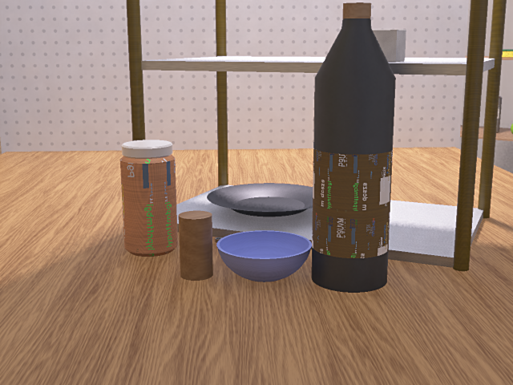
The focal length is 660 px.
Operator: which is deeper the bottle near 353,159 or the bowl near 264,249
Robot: the bowl
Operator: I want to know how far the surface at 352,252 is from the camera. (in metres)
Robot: 0.722 m
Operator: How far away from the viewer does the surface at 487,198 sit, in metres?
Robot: 1.029 m
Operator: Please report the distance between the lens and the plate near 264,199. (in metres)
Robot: 1.093 m
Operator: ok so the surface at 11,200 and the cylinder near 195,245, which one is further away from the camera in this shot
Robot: the surface at 11,200
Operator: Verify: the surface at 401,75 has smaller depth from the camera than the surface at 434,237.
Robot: no
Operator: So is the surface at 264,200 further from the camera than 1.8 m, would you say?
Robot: no
